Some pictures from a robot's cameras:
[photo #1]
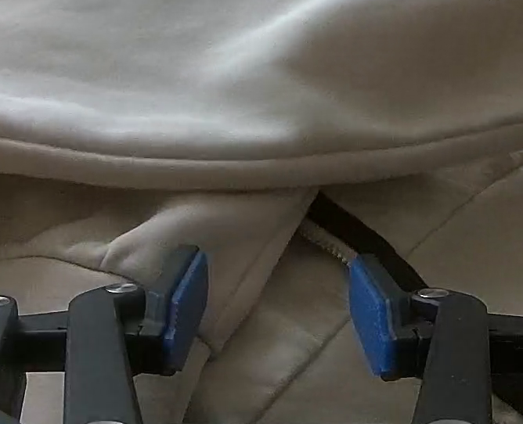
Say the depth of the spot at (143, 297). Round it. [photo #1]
0.11 m
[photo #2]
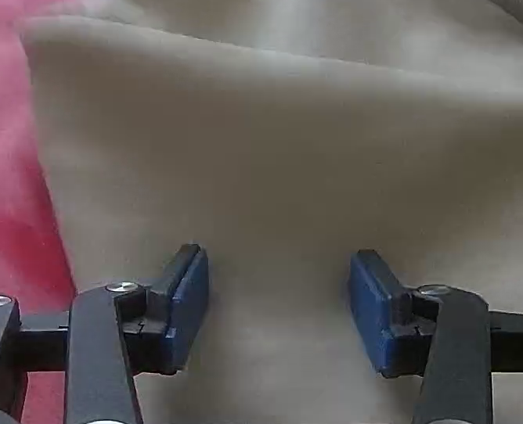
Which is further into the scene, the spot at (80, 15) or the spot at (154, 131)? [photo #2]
The spot at (80, 15)
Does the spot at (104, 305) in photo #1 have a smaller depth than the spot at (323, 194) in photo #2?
Yes
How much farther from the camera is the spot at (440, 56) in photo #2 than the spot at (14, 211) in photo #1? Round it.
0.05 m
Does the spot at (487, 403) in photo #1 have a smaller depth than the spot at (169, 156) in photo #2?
Yes
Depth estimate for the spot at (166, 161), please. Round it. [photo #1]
0.16 m
